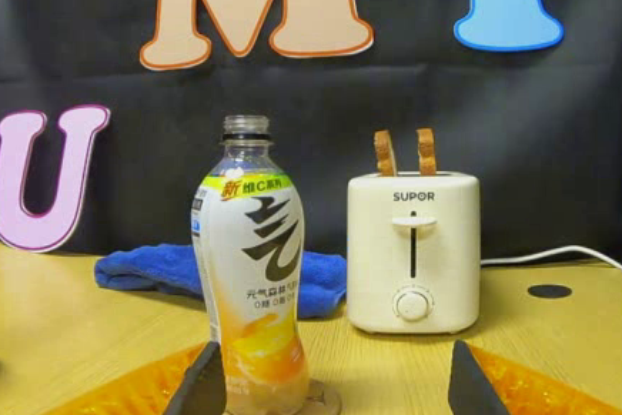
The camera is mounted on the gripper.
(1) Can I get the width of the white toaster?
A) 26.3 cm
B) 12.4 cm
Solution: B
(2) What depth does the camera see the white toaster at?
A) 71.6 cm
B) 40.1 cm
Solution: B
